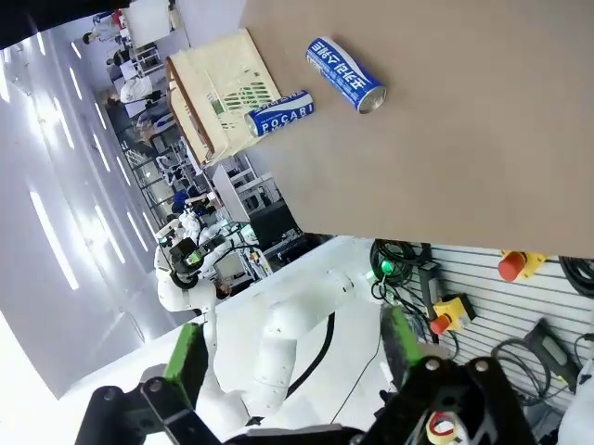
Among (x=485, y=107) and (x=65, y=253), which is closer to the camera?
(x=485, y=107)

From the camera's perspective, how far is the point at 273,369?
2.748ft

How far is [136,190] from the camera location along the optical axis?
221.17 inches

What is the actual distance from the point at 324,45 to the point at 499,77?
248 millimetres

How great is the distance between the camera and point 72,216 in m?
3.66

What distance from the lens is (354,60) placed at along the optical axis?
0.41 m

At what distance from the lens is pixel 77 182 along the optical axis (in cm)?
413.7

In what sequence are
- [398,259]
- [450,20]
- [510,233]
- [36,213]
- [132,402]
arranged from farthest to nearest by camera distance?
[36,213] > [398,259] > [510,233] > [450,20] > [132,402]

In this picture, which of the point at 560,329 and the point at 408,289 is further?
the point at 408,289

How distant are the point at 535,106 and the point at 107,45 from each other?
7.38 meters

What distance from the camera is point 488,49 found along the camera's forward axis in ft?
0.87

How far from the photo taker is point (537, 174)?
288 mm

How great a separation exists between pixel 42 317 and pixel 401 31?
9.527ft

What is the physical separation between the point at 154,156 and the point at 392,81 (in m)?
6.07

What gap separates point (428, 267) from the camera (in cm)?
76.3

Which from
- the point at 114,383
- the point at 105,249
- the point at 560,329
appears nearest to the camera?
the point at 560,329

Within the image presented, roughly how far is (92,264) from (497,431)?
14.449 ft

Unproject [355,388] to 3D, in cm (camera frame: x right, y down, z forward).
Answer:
(32.0, 93.6, 182.7)

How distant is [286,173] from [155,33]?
17.738 feet

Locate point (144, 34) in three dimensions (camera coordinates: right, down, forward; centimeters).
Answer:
(-258.4, -323.8, 449.4)

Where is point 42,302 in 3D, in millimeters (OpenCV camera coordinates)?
(-2134, 595, 2161)

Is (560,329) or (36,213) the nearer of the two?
(560,329)

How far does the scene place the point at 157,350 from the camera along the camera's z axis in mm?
1713
